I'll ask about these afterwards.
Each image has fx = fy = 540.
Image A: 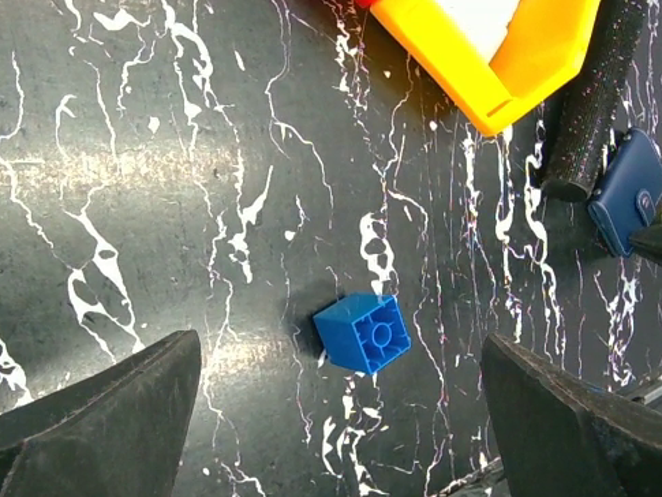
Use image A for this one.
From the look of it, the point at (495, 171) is 16.0 inches from the camera.
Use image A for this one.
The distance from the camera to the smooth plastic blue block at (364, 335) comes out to 11.3 inches.
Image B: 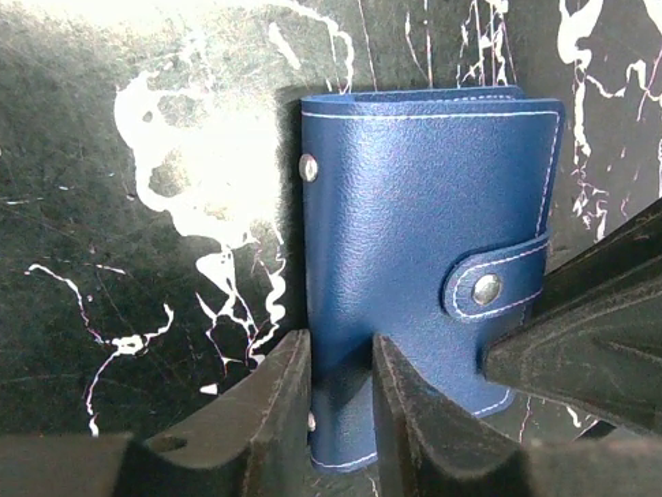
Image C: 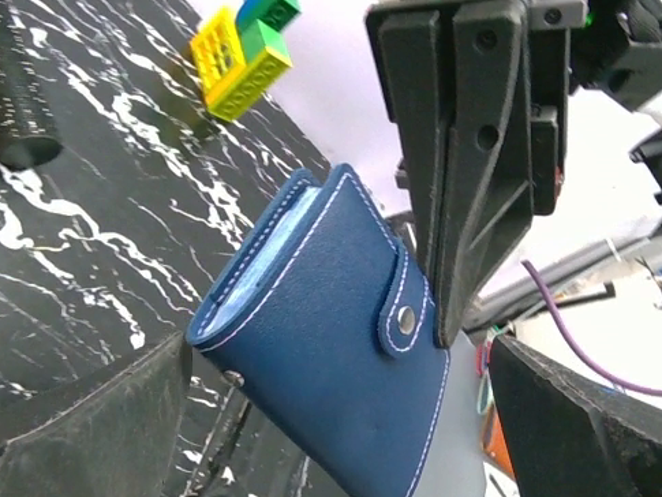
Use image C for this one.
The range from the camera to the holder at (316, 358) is 5.9 inches.
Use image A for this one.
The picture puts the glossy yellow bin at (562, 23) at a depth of 13.8 inches.
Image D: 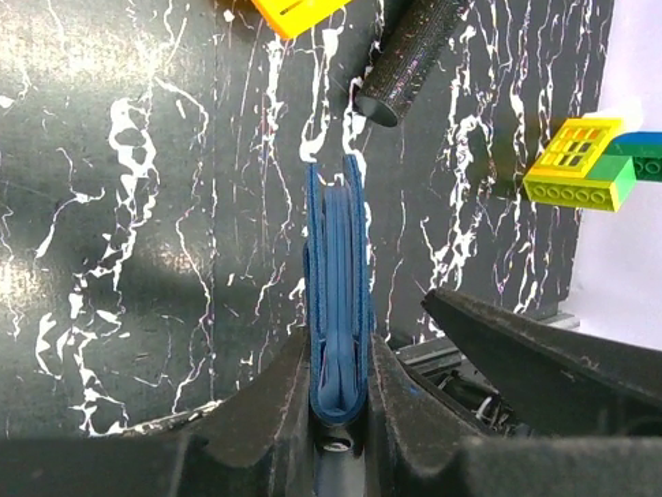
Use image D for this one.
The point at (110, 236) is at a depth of 12.3 inches.
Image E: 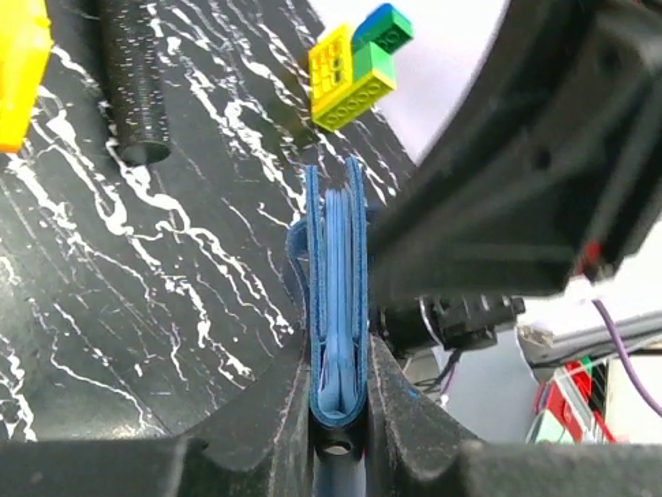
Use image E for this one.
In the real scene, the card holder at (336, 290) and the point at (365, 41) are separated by 20.4 inches, point to point.
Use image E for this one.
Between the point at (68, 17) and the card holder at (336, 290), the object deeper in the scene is the point at (68, 17).
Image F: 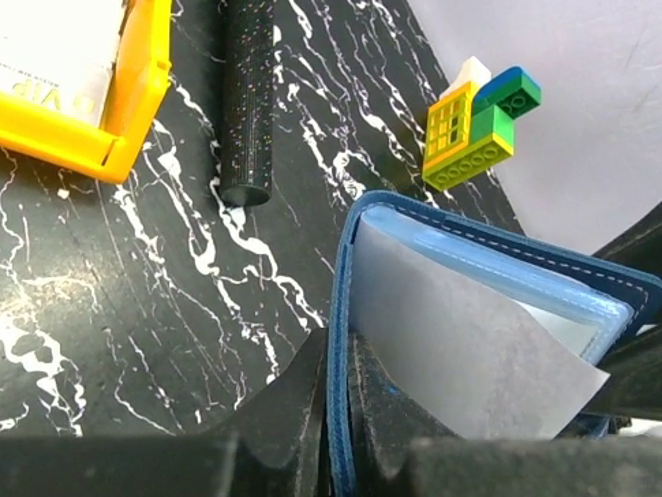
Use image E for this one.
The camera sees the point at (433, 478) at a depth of 1.7 inches.
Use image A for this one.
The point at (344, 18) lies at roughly 12.8 inches from the camera.
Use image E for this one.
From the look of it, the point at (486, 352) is 28.2 inches from the camera.
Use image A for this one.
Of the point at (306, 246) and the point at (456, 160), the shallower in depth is the point at (306, 246).
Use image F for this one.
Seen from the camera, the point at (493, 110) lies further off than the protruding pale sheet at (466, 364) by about 15.5 inches.
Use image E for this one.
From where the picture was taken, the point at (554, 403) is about 30.3 inches away.
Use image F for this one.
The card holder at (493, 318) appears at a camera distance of 5.3 inches.
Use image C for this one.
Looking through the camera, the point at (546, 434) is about 4.1 inches away.
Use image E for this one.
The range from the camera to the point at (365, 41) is 23.1 inches.
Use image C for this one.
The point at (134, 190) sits 17.1 inches from the camera.
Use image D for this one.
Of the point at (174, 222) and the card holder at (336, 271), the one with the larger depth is the point at (174, 222).
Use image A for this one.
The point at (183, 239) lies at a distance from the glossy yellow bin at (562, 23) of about 10.9 inches.
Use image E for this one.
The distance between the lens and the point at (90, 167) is 15.6 inches.
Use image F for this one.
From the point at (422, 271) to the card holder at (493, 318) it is 0.9 inches.
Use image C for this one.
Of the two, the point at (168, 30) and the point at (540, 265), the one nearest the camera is the point at (168, 30).
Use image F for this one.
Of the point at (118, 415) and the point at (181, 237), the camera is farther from the point at (181, 237).
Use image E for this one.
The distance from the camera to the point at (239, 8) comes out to 23.4 inches.
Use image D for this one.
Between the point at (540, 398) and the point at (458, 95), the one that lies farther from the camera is the point at (458, 95).
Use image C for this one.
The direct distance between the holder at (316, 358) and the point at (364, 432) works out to 1.4 inches.
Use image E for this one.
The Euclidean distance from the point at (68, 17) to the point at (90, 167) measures 5.1 inches.
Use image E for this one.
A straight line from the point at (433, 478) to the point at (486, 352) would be 28.2 inches long.
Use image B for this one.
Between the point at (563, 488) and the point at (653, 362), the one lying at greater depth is the point at (653, 362).
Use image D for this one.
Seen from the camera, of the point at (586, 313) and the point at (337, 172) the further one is the point at (586, 313).
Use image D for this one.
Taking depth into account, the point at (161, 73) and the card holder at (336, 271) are 9.4 inches apart.
